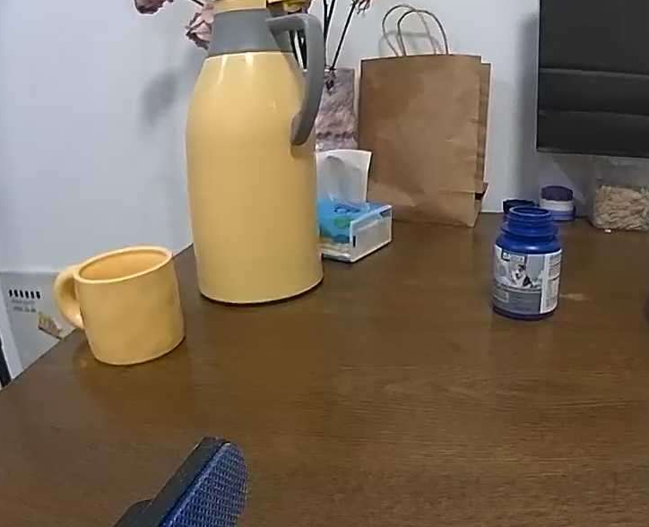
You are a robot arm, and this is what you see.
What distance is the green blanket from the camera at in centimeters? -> I don't see the green blanket anywhere in the frame.
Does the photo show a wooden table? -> yes
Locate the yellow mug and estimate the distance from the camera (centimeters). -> 126,305, 43.9 centimetres
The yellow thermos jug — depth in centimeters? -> 51.4 centimetres
